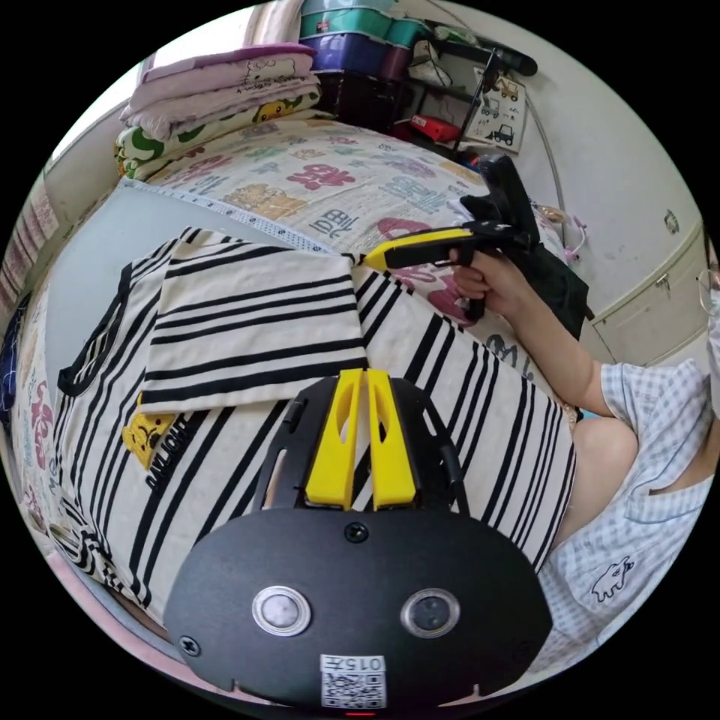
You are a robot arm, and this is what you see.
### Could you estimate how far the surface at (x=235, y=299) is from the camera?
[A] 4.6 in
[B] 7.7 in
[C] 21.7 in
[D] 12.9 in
B

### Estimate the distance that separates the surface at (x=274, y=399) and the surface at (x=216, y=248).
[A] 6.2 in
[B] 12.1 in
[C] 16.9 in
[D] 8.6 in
D

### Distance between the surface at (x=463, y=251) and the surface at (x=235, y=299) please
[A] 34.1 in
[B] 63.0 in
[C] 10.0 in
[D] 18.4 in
C

